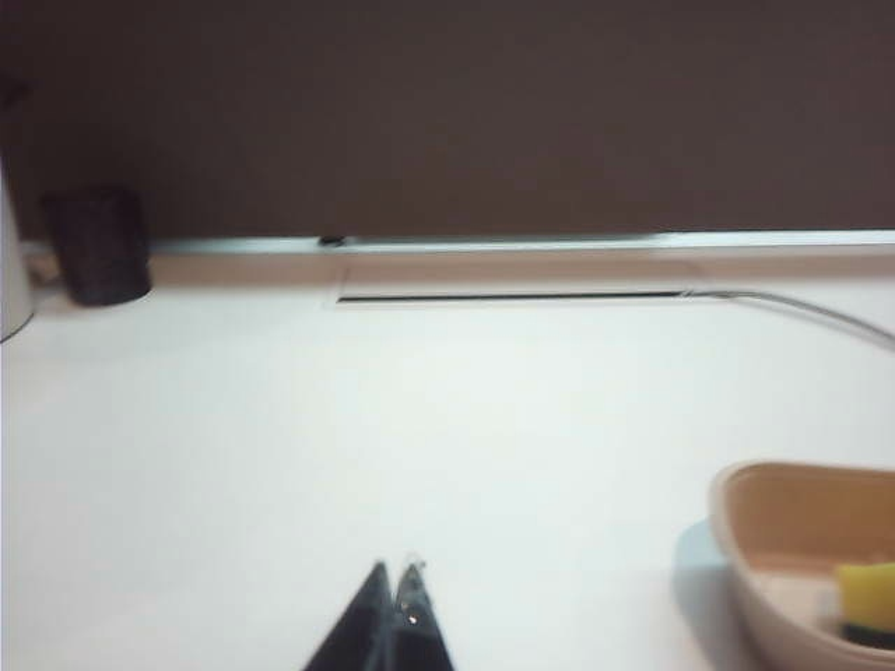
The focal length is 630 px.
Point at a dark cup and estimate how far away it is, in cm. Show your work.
Location: (94, 222)
Edge pixels: (87, 188), (110, 303)
Size in the image = sqrt((110 - 87)^2 + (303 - 188)^2) = 117 px
True size: about 10.7 cm
Depth = focal length * true size / size in the image = 630 * 10.7 / 117 = 57.6 cm
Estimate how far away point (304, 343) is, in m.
0.54
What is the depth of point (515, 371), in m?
0.50
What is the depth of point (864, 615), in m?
0.27
